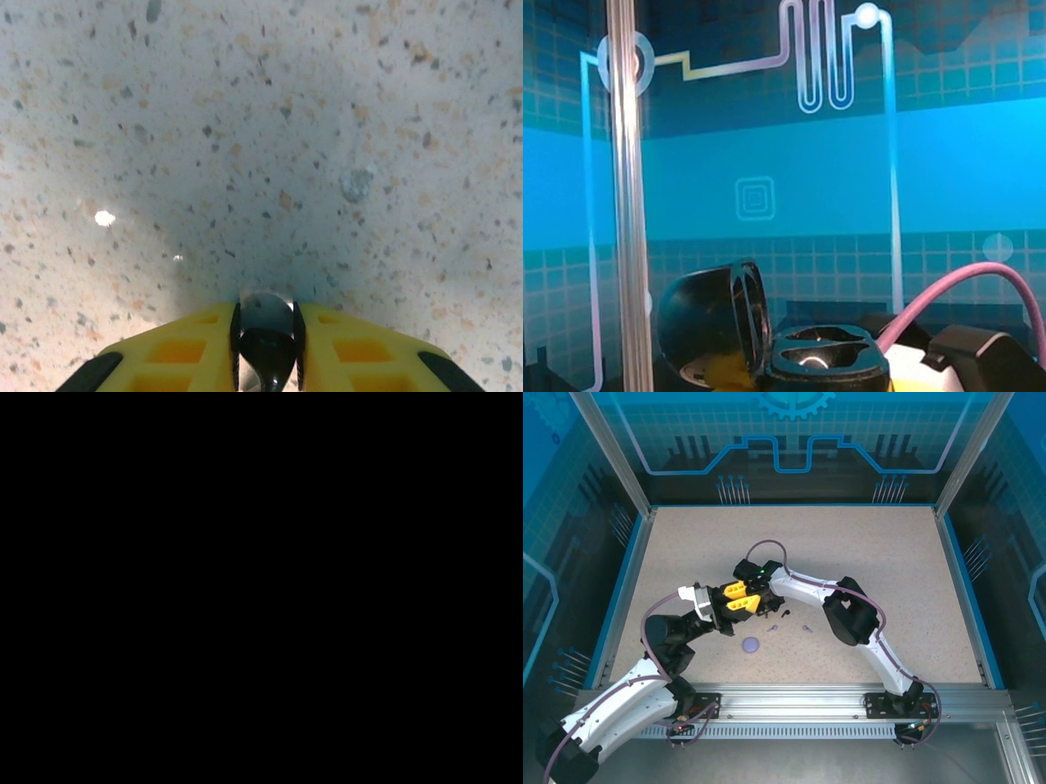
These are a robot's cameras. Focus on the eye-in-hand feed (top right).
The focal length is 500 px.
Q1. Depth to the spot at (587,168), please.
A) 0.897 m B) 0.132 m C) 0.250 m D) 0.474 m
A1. A) 0.897 m

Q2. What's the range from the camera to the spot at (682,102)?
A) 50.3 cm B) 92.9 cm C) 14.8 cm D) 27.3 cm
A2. B) 92.9 cm

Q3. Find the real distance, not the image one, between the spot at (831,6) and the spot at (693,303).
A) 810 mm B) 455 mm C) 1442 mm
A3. A) 810 mm

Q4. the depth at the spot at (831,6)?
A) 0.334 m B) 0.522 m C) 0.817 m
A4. C) 0.817 m

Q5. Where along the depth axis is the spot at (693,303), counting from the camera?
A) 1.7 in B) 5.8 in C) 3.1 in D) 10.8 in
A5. C) 3.1 in

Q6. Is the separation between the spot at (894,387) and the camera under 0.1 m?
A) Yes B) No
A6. A) Yes

